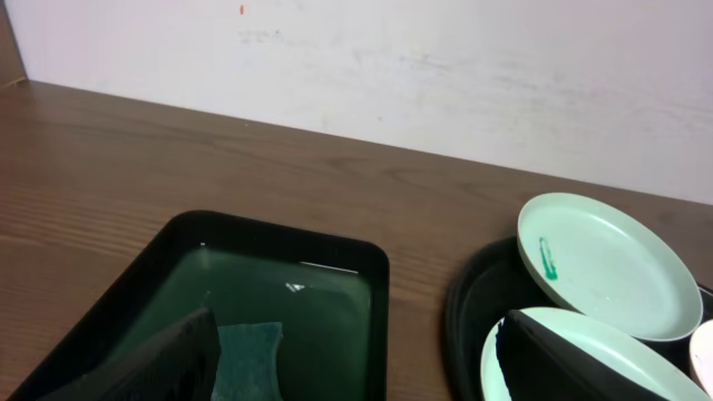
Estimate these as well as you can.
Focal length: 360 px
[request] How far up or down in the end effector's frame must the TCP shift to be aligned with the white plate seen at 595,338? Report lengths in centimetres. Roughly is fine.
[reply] Down by 17 cm.
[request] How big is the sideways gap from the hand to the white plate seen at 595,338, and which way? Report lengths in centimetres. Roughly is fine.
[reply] Right by 20 cm.
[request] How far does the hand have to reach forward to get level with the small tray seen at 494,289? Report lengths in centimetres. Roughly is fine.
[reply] 21 cm.
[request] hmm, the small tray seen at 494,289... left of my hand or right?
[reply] Right.
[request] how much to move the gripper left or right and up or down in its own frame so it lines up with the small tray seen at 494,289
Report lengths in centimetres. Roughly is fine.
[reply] Right by 13 cm / down by 16 cm.
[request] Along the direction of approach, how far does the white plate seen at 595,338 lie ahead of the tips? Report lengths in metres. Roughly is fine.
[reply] 0.15 m.
